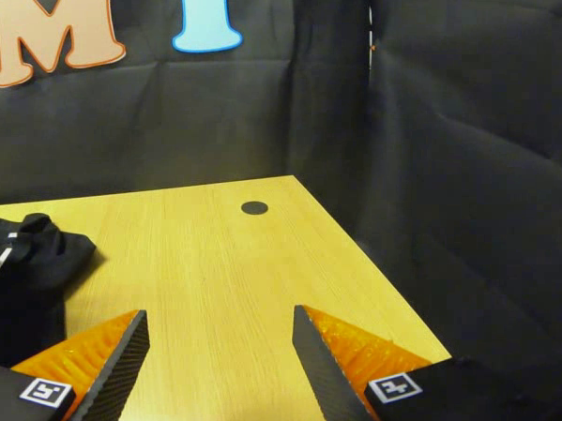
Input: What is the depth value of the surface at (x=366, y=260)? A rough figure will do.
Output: 52cm
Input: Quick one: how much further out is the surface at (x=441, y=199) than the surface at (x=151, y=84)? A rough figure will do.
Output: 11cm
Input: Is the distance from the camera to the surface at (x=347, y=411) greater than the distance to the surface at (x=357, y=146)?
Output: No
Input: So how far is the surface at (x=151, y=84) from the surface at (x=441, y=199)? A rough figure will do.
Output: 79cm
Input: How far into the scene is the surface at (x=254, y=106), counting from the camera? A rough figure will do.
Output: 73cm
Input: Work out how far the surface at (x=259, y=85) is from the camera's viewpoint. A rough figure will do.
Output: 71cm
